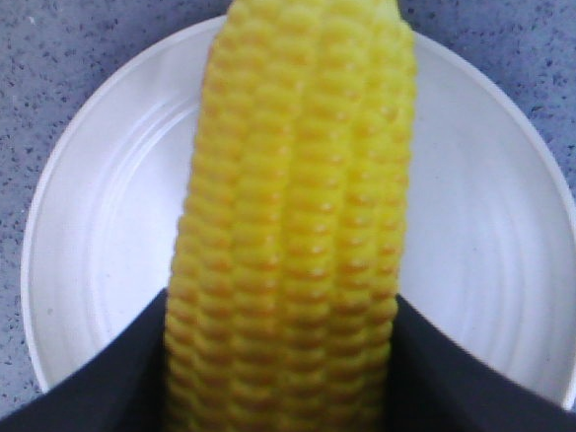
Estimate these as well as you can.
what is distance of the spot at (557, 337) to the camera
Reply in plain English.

Looking through the camera, the spot at (557, 337) is about 16.4 cm away.

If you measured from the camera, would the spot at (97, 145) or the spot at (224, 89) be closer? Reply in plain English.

Comparing the spot at (97, 145) and the spot at (224, 89), the smaller distance from the camera belongs to the spot at (224, 89).

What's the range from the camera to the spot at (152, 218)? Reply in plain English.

Seen from the camera, the spot at (152, 218) lies at a depth of 19.5 cm.

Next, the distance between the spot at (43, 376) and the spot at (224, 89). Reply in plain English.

The Euclidean distance from the spot at (43, 376) to the spot at (224, 89) measures 15.6 cm.

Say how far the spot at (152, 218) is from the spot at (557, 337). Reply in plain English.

The distance from the spot at (152, 218) to the spot at (557, 337) is 15.1 cm.

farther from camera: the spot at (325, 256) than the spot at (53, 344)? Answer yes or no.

no

